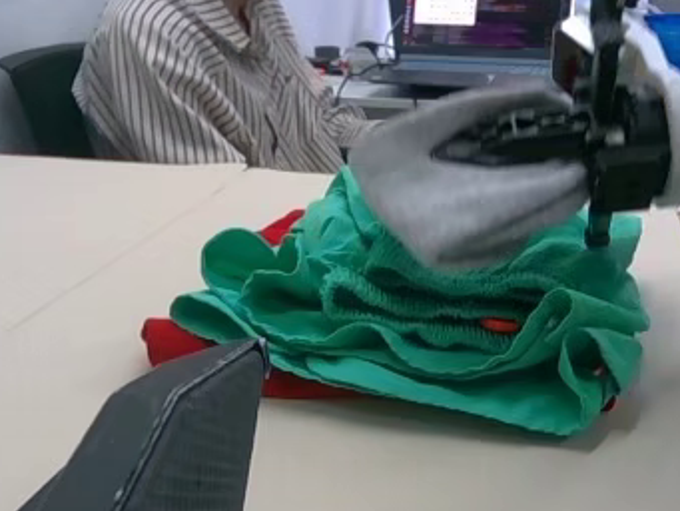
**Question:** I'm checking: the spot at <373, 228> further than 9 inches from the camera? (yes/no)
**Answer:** yes

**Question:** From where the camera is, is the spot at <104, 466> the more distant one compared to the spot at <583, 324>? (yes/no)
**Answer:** no

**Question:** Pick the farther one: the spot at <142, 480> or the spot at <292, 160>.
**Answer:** spot at <292, 160>

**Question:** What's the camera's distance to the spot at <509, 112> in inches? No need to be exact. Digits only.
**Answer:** 14

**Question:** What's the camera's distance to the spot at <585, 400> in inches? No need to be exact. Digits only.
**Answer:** 13

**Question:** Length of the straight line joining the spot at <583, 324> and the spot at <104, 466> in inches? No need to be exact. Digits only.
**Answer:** 12

